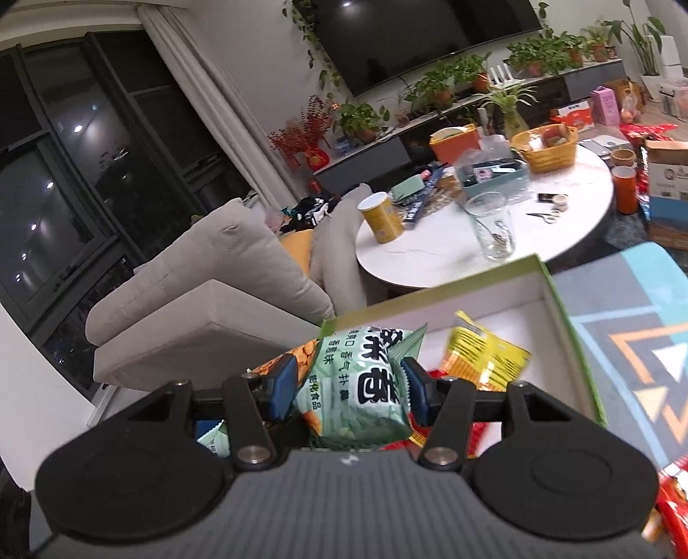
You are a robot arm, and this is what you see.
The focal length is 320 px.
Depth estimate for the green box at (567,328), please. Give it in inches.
8.7 in.
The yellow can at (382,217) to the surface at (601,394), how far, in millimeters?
660 mm.
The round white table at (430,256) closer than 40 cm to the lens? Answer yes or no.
No.
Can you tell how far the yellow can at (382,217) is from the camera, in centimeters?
79.1 cm.
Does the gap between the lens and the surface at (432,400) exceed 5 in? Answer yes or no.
No.
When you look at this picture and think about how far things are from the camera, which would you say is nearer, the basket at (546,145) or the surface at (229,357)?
The surface at (229,357).
